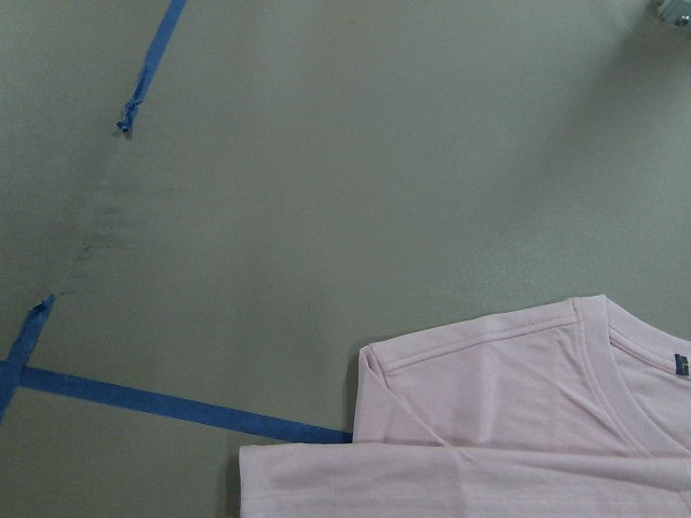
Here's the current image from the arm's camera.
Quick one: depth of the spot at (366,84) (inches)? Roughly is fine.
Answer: 14 in
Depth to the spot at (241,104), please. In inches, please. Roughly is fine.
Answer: 13 in
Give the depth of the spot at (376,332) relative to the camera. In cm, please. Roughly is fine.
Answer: 28 cm
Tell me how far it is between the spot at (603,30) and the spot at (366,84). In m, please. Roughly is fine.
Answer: 0.21 m
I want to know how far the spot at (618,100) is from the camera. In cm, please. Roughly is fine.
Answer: 38 cm
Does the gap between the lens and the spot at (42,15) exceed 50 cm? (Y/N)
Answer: N
